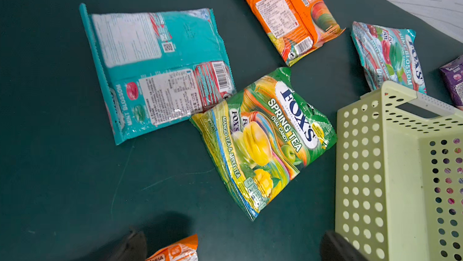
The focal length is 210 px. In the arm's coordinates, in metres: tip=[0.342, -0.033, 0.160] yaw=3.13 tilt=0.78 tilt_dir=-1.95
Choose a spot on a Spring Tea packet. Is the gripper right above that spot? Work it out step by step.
Spring Tea packet: at (266, 133)
Where the gripper would land: (189, 208)
Offset right in the image ≈ 0.088 m
Offset up in the image ≈ 0.082 m
Image right, in the arm's axes = (cos(yaw), sin(yaw)) = (cos(3.13), sin(3.13)) = (-1.000, 0.012)
Image up, in the arm's axes = (-sin(yaw), cos(yaw)) = (-0.012, -1.000)
Move = offset right × image right + offset up × image up = 0.088 × (-1.000, 0.012) + 0.082 × (-0.012, -1.000) = (-0.089, -0.081) m
Target = tip + move = (0.342, -0.033) + (-0.089, -0.081) = (0.253, -0.114) m
Distance to move = √((-0.089)² + (-0.081)²) = 0.120 m
Lined up (within 0.02 m)? 0.120 ≥ 0.02, so no
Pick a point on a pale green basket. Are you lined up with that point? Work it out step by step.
Pale green basket: at (417, 214)
Where the gripper would land: (189, 208)
Offset right in the image ≈ 0.365 m
Offset up in the image ≈ -0.020 m
Image right, in the arm's axes = (cos(yaw), sin(yaw)) = (cos(3.13), sin(3.13)) = (-1.000, 0.012)
Image up, in the arm's axes = (-sin(yaw), cos(yaw)) = (-0.012, -1.000)
Move = offset right × image right + offset up × image up = 0.365 × (-1.000, 0.012) + (-0.020) × (-0.012, -1.000) = (-0.365, 0.024) m
Target = tip + move = (0.342, -0.033) + (-0.365, 0.024) = (-0.023, -0.009) m
Distance to move = √((-0.365)² + 0.024²) = 0.366 m
Lined up (within 0.02 m)? 0.366 ≥ 0.02, so no
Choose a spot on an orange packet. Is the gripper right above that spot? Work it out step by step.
Orange packet: at (284, 0)
Where the gripper would land: (189, 208)
Offset right in the image ≈ 0.124 m
Offset up in the image ≈ 0.276 m
Image right, in the arm's axes = (cos(yaw), sin(yaw)) = (cos(3.13), sin(3.13)) = (-1.000, 0.012)
Image up, in the arm's axes = (-sin(yaw), cos(yaw)) = (-0.012, -1.000)
Move = offset right × image right + offset up × image up = 0.124 × (-1.000, 0.012) + 0.276 × (-0.012, -1.000) = (-0.127, -0.275) m
Target = tip + move = (0.342, -0.033) + (-0.127, -0.275) = (0.215, -0.308) m
Distance to move = √((-0.127)² + (-0.275)²) = 0.303 m
Lined up (within 0.02 m)? 0.303 ≥ 0.02, so no
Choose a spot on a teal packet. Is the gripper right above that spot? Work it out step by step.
Teal packet: at (160, 55)
Where the gripper would land: (189, 208)
Offset right in the image ≈ -0.044 m
Offset up in the image ≈ 0.155 m
Image right, in the arm's axes = (cos(yaw), sin(yaw)) = (cos(3.13), sin(3.13)) = (-1.000, 0.012)
Image up, in the arm's axes = (-sin(yaw), cos(yaw)) = (-0.012, -1.000)
Move = offset right × image right + offset up × image up = -0.044 × (-1.000, 0.012) + 0.155 × (-0.012, -1.000) = (0.042, -0.156) m
Target = tip + move = (0.342, -0.033) + (0.042, -0.156) = (0.384, -0.189) m
Distance to move = √(0.042² + (-0.156)²) = 0.162 m
Lined up (within 0.02 m)? 0.162 ≥ 0.02, so no
